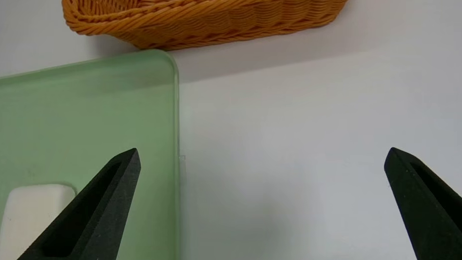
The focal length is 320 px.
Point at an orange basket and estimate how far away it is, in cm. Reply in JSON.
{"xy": [157, 20], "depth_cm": 27.9}
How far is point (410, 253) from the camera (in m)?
0.258
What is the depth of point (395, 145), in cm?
28.9
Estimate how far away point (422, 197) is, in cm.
8.9
